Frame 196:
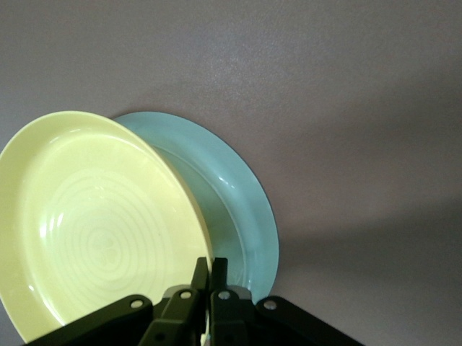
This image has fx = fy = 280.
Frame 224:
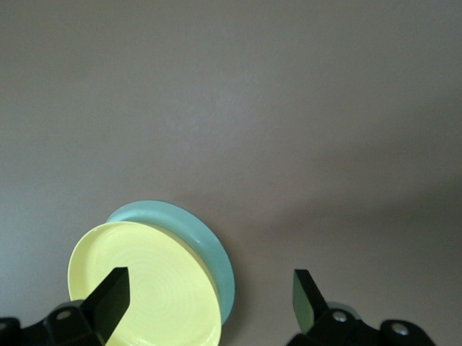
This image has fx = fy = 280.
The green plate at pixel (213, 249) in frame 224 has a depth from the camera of 11.0 inches.
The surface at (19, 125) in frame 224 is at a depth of 13.9 inches.
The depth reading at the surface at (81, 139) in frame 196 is 7.2 inches.
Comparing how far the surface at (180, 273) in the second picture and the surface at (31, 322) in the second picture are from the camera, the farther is the surface at (31, 322) in the second picture.
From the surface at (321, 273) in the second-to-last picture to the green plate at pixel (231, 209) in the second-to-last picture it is 2.7 inches.
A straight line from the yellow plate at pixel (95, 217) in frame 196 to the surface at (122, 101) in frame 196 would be 3.3 inches long.
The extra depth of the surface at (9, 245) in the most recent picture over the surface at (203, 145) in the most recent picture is 4.6 inches.
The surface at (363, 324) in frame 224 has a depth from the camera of 4.2 inches.
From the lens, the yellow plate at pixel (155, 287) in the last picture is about 11.9 inches away.
